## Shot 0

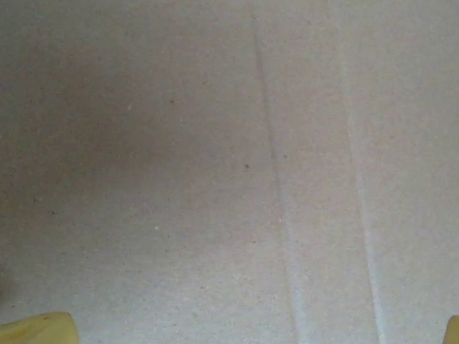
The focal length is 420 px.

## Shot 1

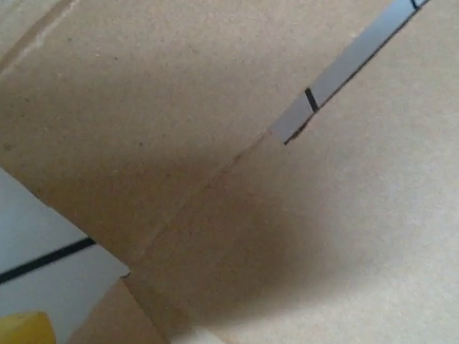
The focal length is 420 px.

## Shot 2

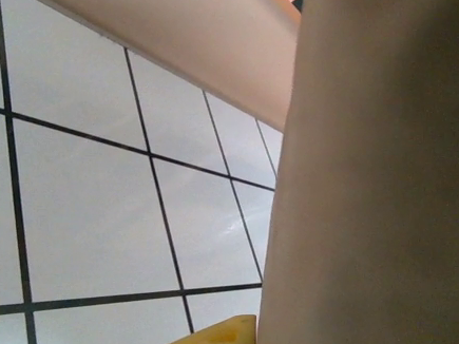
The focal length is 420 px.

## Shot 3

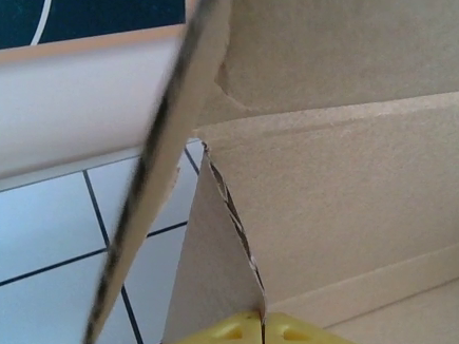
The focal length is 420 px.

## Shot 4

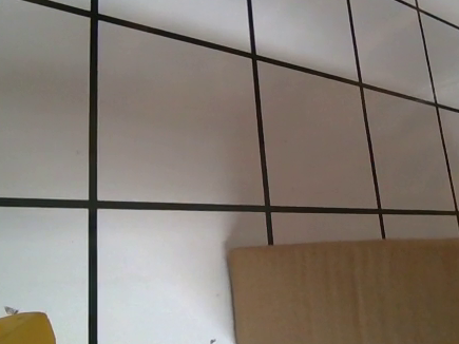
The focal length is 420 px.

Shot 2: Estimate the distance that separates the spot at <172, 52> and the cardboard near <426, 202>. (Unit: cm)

37.7

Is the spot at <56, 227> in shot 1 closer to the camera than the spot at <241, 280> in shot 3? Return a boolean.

False

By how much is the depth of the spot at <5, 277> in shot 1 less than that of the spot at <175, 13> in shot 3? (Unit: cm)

22.9

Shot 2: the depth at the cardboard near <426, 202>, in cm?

5.0

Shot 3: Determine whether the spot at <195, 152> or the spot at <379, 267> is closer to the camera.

spot at <379, 267>

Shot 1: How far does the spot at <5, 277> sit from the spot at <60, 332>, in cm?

2.8

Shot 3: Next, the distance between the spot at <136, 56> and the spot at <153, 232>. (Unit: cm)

16.4

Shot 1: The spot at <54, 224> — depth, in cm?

16.3

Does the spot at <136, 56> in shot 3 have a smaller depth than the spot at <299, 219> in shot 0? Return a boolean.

False

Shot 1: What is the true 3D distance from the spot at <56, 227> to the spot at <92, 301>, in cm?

3.2

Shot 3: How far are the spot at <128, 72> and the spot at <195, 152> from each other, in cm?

10.1

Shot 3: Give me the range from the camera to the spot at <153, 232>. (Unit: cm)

36.1

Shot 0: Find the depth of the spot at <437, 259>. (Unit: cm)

22.8

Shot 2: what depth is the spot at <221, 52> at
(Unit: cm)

42.6

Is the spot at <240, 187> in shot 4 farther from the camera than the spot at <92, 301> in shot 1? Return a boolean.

True

